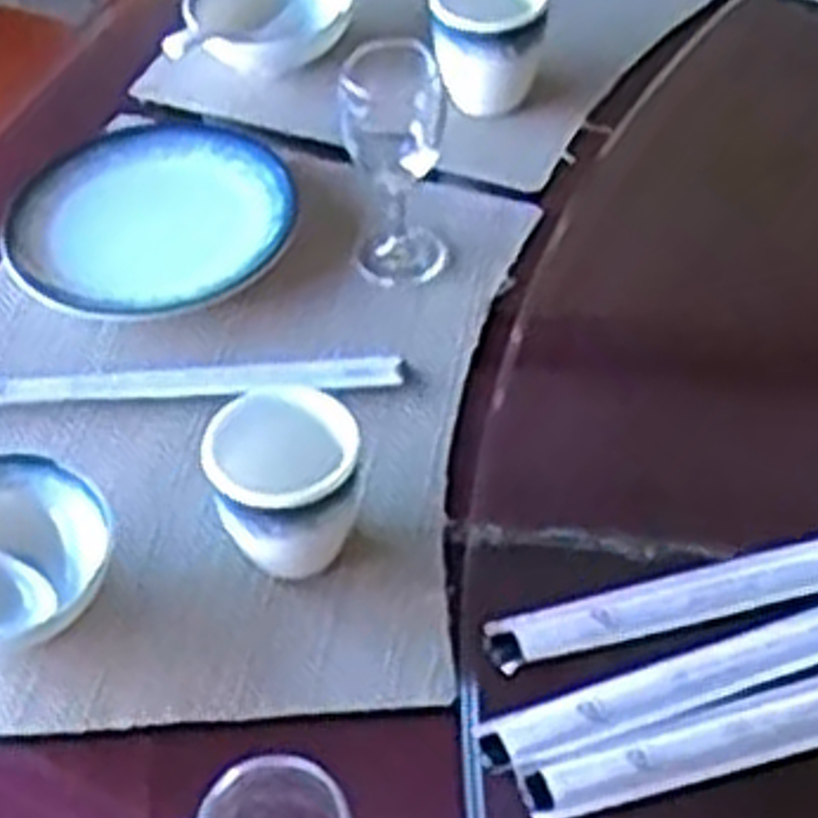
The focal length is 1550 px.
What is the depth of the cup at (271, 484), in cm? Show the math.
Endpoints: (283, 387), (283, 582)
Real span ~ 9.3 cm
Span in the image = 582 - 387 = 195 px
Depth = focal length * real span / span in the image = 1550 * 9.3 / 195 = 73.9 cm
